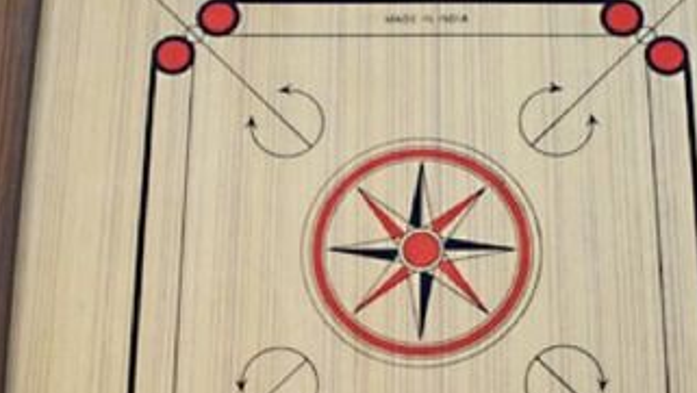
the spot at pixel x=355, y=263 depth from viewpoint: 1.4 metres.
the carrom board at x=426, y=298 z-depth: 1.4 metres.
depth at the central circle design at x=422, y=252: 1.4 metres.
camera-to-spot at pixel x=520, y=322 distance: 1.4 metres.
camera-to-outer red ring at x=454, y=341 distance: 1.4 metres.
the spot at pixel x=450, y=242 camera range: 1.4 metres.
